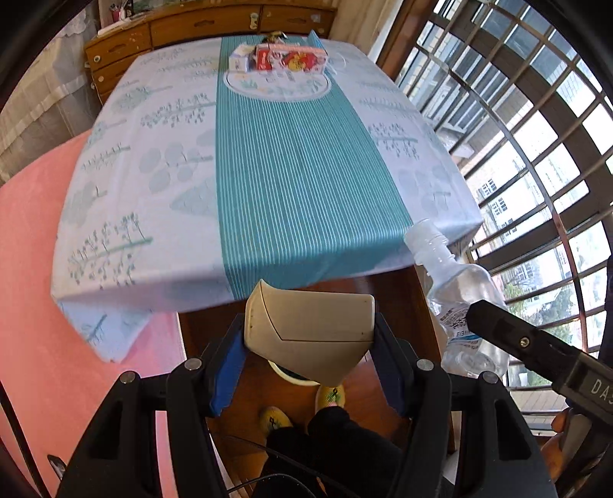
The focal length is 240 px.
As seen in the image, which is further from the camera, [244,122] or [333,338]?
[244,122]

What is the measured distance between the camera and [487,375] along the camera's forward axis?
2.31 inches

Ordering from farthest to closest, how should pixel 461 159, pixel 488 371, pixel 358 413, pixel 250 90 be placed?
pixel 461 159 → pixel 358 413 → pixel 250 90 → pixel 488 371

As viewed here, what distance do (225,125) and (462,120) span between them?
1832 mm

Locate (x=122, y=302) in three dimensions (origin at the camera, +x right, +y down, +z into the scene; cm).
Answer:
(-21.7, 5.1, 21.4)

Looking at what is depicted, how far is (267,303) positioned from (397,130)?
1.275 feet

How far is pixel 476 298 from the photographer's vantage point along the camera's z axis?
0.115 metres

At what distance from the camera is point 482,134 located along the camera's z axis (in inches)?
53.28

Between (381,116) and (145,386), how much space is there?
461 mm

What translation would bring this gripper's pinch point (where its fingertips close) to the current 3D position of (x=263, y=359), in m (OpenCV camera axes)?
(-0.150, 0.321, 0.643)

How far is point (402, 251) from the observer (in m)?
0.324

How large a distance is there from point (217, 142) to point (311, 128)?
13.2 cm

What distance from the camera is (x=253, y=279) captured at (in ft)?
0.846

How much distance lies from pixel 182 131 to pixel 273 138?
12.9cm

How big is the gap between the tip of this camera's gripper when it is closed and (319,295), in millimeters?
35

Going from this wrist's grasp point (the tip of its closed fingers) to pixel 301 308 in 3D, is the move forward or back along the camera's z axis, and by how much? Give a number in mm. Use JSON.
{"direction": "back", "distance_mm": 30}

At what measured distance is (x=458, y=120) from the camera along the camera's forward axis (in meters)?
1.250

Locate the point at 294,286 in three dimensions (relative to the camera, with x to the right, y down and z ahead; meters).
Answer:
(-0.016, 0.039, 0.333)

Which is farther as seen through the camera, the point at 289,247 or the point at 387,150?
the point at 387,150

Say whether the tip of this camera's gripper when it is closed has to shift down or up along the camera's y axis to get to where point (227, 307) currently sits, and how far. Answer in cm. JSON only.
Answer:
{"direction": "down", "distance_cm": 14.0}

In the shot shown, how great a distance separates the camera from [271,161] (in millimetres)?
263

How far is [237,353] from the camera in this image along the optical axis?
0.303ft

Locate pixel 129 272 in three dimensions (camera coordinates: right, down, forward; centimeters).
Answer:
(-17.6, 1.3, 18.8)

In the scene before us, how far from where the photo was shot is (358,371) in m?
0.821

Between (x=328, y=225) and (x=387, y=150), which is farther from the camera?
(x=387, y=150)

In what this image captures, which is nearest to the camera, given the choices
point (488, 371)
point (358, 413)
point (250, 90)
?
point (488, 371)

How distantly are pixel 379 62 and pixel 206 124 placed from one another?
0.921m
